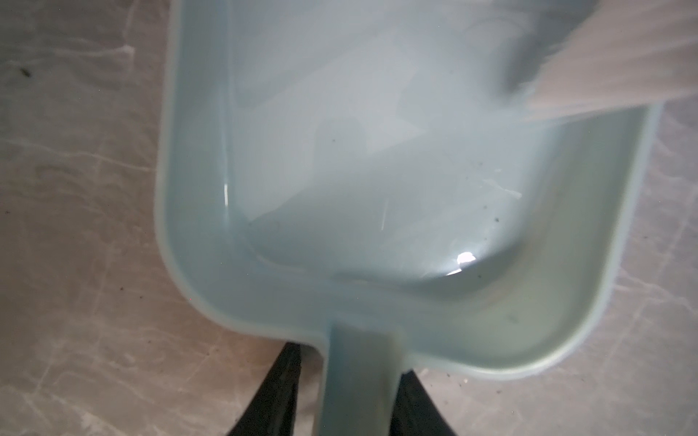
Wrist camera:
Q: How would you describe where the pale blue dustpan is, relative to the fingers, on all three gripper axes in meters? Format: JSON Positive means right and up and forward.
A: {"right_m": 0.020, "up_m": 0.045, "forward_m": 0.014}
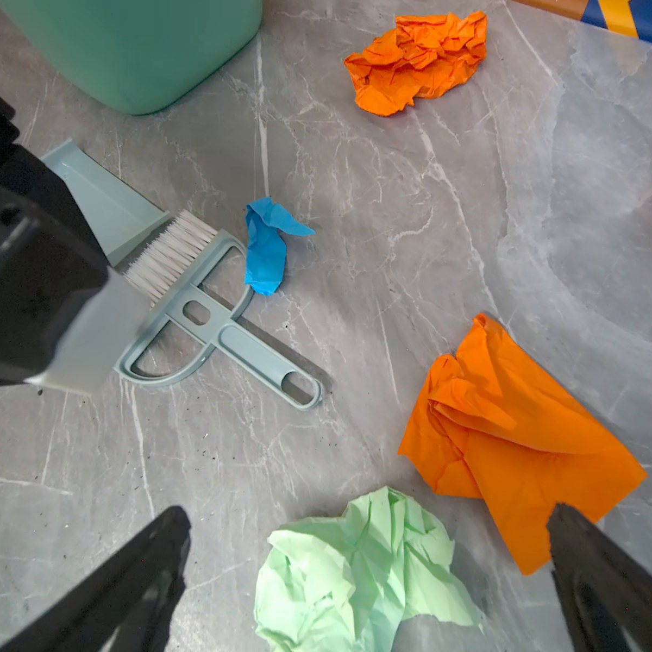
Q: How would you describe where the orange scrap seen at 425,57 is, relative to the fingers, on all three gripper axes in meters? Format: JSON Use signs: + is right and up and forward.
A: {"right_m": 0.050, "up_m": 0.127, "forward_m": 0.285}
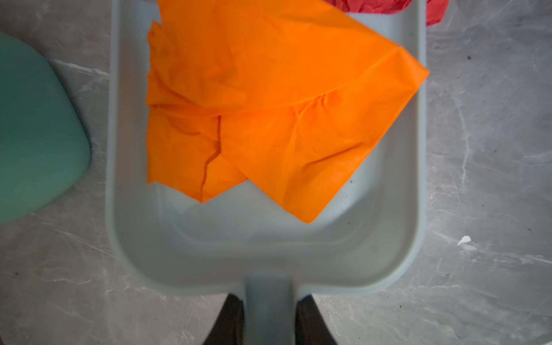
Q: How would you describe where the orange paper scrap is, relative to the fingers, on all three gripper axes in meters? Format: JSON Use signs: + is right and up and forward.
A: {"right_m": 0.005, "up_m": 0.080, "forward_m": 0.017}
